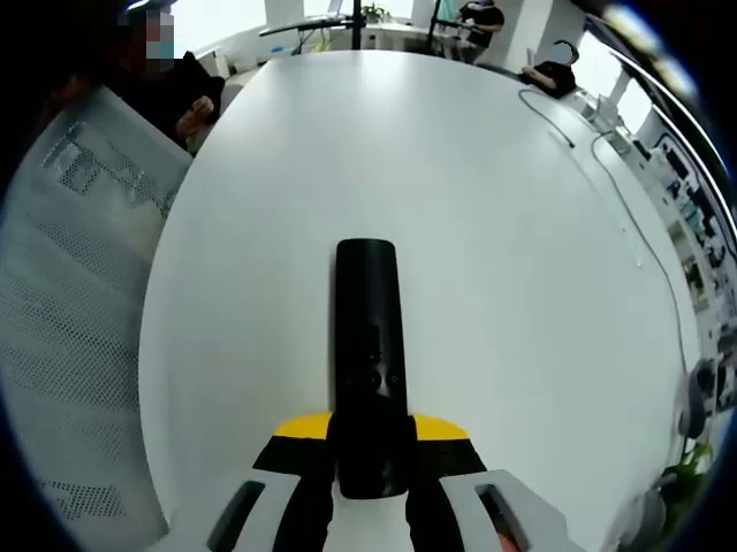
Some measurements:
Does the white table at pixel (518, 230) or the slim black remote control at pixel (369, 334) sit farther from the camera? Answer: white table
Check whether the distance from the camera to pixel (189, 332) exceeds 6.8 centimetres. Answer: yes
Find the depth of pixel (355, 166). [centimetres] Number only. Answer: 19.3
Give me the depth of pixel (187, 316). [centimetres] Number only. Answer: 13.6
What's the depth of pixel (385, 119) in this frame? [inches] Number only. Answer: 9.1
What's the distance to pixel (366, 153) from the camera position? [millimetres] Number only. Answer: 201
